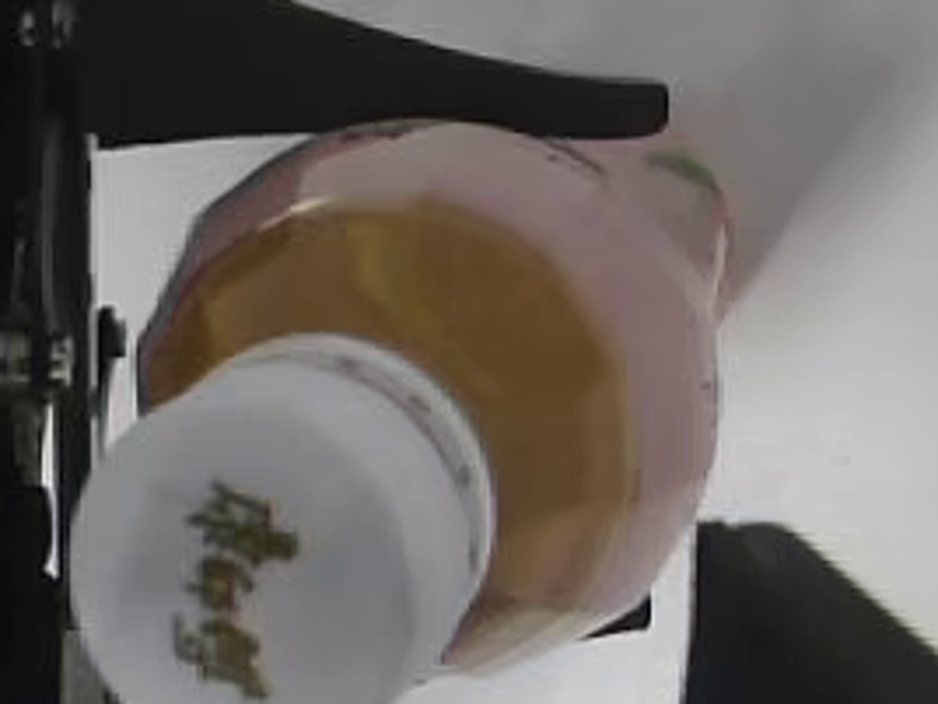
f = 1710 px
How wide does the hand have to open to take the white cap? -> 3 cm.
